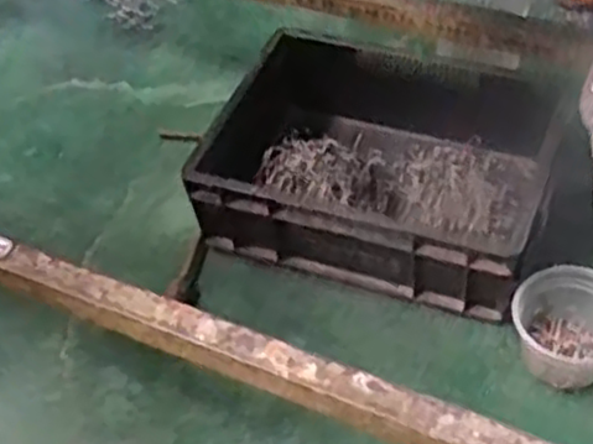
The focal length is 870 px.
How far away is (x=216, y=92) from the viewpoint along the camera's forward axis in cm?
113.2

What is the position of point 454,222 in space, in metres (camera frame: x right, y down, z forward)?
(0.167, 0.000, 0.917)

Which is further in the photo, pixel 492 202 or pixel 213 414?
pixel 492 202

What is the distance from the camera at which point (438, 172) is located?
960 mm

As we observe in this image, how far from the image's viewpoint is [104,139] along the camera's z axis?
42.78 inches

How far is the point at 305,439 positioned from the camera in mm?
783

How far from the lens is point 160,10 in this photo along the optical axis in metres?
1.310

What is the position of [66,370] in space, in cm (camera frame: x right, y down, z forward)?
(-22.1, 14.3, 84.3)

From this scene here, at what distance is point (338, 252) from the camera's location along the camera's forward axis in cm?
85.4

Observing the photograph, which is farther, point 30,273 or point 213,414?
point 213,414

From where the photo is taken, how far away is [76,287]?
2.326 ft

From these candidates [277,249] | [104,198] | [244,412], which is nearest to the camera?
[244,412]

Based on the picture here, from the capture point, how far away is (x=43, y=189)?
1.024 meters

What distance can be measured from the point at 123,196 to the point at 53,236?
9.2 cm

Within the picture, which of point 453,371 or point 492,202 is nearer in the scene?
point 453,371

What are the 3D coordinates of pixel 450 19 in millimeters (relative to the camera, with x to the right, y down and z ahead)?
(164, -217, 931)

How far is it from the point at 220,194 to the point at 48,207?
0.247 metres

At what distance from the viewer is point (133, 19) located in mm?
1295

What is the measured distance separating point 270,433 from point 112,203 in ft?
1.174

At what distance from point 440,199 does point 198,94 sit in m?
0.368

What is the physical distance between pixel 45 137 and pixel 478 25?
54.5 cm

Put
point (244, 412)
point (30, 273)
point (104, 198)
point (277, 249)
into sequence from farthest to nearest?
1. point (104, 198)
2. point (277, 249)
3. point (244, 412)
4. point (30, 273)

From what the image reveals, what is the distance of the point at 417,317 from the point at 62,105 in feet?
1.857
